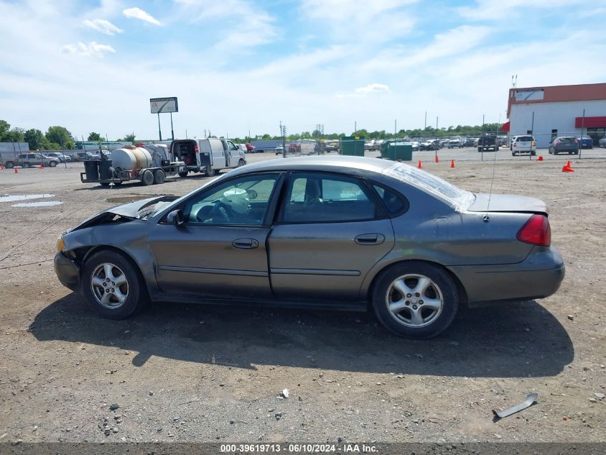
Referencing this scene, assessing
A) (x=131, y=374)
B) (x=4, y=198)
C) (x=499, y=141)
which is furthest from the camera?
(x=499, y=141)

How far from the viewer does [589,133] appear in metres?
49.9

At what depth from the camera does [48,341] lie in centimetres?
418

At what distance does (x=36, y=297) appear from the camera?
5318 mm

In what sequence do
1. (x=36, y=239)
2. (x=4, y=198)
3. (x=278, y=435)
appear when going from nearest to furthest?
(x=278, y=435) < (x=36, y=239) < (x=4, y=198)

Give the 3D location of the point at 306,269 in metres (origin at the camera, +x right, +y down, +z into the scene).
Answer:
(0.03, 0.37, 4.05)

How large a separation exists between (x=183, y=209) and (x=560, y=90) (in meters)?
64.1

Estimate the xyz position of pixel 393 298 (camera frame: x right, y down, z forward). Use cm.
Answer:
(78, 61, 395)

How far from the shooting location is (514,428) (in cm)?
282

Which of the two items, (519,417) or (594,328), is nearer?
(519,417)

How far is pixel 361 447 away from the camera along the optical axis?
269cm

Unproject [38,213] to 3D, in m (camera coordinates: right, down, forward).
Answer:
(-6.79, -0.35, 11.82)

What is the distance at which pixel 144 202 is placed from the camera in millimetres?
5319

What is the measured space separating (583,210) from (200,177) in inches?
724

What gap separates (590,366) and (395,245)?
1709mm

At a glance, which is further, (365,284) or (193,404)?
(365,284)

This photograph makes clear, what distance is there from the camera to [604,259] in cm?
621

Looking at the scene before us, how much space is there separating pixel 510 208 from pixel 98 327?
13.0ft

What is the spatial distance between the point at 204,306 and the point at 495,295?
290 centimetres

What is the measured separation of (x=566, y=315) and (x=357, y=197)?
235 centimetres

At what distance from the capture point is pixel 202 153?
947 inches

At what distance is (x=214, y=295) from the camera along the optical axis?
4.39 metres
